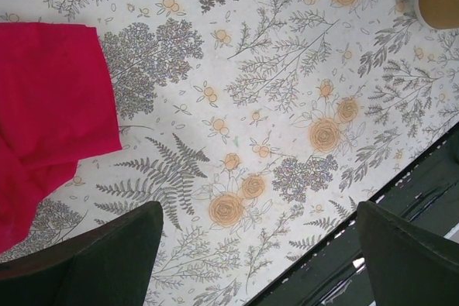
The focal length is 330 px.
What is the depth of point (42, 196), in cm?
32.5
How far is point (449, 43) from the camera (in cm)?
42.7
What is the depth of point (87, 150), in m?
0.33
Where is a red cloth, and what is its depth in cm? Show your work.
Pixel: (25, 108)
Endpoints: (28, 23), (28, 232)
Size in the image = 232 - 23 = 209 px
True size: about 19.4 cm
Depth = focal length * true size / size in the image = 330 * 19.4 / 209 = 30.6 cm
